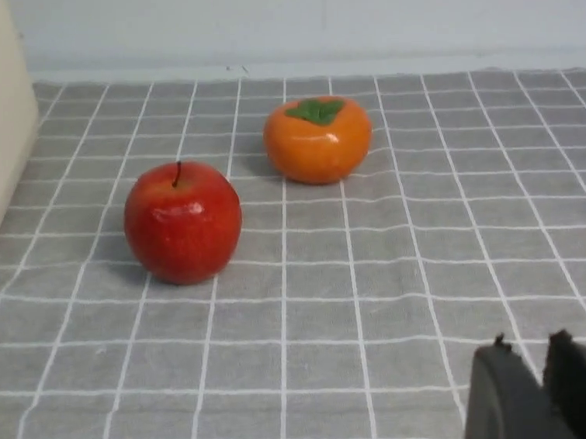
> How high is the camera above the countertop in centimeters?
31.6 cm
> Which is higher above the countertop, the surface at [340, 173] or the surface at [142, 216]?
The surface at [142, 216]
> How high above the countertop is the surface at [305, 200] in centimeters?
0.0 cm
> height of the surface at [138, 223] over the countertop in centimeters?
5.3 cm
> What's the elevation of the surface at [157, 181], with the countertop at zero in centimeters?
7.0 cm
